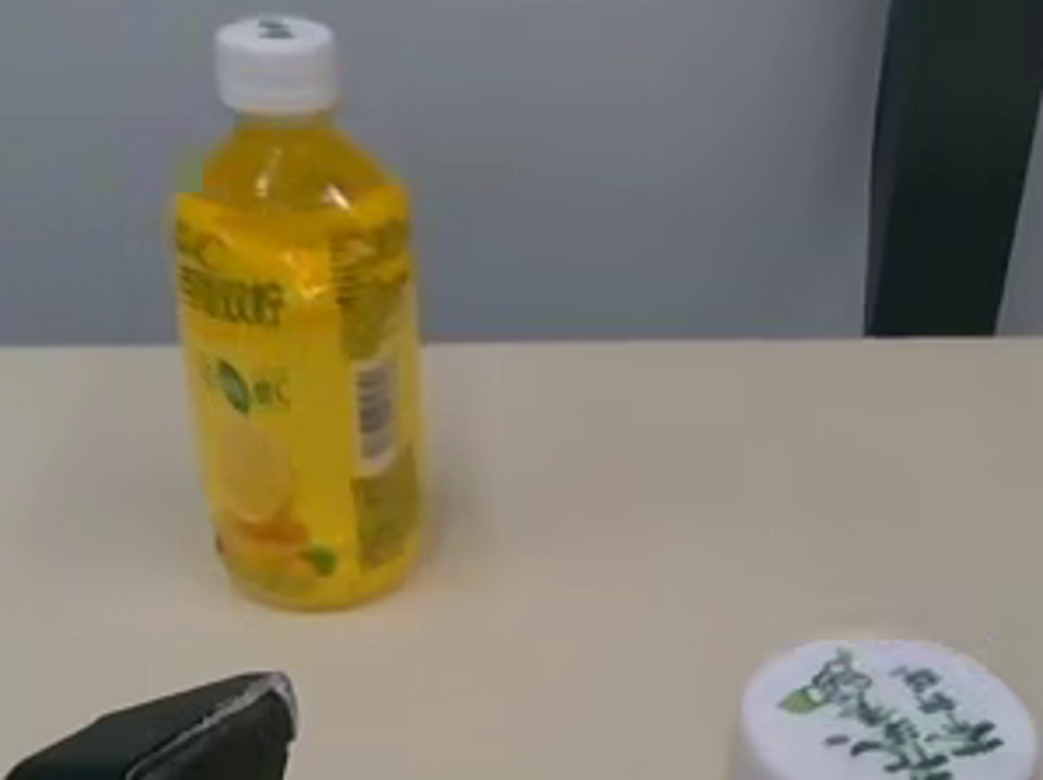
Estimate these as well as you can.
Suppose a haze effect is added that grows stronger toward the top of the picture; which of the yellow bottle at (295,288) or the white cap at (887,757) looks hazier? the yellow bottle
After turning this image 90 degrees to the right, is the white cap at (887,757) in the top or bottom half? bottom
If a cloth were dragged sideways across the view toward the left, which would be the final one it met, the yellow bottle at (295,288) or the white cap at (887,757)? the yellow bottle
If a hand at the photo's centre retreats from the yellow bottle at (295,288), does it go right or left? right
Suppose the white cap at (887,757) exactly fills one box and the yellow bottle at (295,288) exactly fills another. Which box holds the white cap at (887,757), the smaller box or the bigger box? the smaller box
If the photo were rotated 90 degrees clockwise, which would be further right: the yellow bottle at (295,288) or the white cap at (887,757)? the yellow bottle
